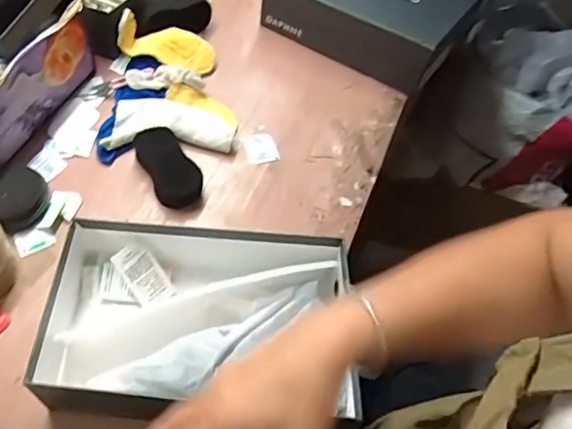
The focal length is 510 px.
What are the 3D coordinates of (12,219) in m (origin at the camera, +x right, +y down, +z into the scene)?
(-0.346, 0.009, 0.599)

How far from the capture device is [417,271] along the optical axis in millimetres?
398

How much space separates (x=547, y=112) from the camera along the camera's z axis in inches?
38.83

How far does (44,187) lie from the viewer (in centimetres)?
63.2

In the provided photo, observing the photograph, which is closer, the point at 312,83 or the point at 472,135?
the point at 312,83

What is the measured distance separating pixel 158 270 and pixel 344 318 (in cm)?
28.4

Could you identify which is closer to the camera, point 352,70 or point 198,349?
point 198,349

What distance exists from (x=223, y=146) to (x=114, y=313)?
10.87 inches

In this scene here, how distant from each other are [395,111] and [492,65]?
0.347 meters

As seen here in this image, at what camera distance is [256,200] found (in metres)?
0.680

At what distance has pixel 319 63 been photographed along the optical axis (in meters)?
0.850

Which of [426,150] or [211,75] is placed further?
[426,150]

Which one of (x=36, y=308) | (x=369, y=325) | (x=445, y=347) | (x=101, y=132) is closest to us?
(x=369, y=325)

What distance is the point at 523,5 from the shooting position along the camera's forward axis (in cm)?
119.9

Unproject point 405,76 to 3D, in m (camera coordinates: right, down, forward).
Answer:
(0.195, -0.235, 0.897)

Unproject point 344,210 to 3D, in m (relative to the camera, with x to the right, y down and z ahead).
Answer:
(0.070, -0.007, 0.691)

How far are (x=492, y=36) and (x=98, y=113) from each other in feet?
2.978

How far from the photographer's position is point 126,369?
0.478 metres

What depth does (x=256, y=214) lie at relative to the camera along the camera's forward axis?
0.671 meters

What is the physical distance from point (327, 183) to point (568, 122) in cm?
51.1

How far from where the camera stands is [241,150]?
28.74 inches

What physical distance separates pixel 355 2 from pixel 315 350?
2.000ft

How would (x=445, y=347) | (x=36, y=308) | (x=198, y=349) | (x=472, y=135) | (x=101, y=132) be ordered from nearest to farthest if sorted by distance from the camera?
(x=445, y=347) < (x=198, y=349) < (x=36, y=308) < (x=101, y=132) < (x=472, y=135)
